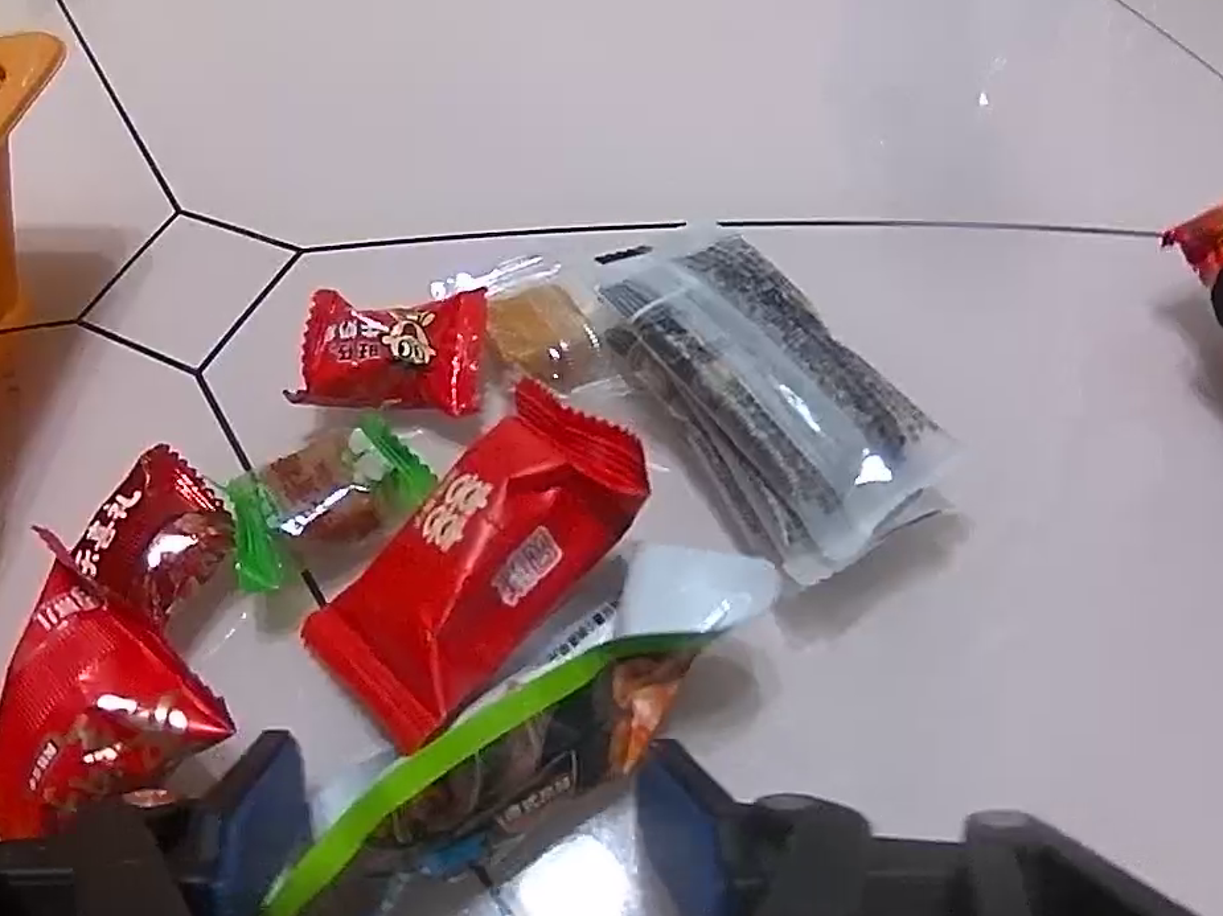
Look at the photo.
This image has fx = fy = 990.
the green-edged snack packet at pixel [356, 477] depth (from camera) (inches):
7.6
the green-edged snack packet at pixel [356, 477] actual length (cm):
4.0
